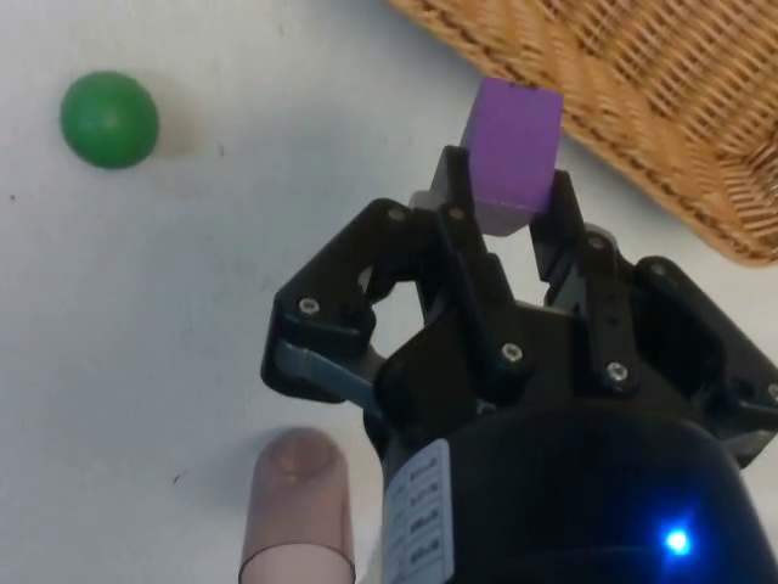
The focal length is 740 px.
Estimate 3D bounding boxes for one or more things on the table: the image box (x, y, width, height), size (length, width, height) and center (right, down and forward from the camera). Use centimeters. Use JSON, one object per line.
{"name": "green ball", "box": [60, 72, 99, 97], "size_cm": [3.8, 3.8, 3.8], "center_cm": [-12.8, -8.3, 34.8]}

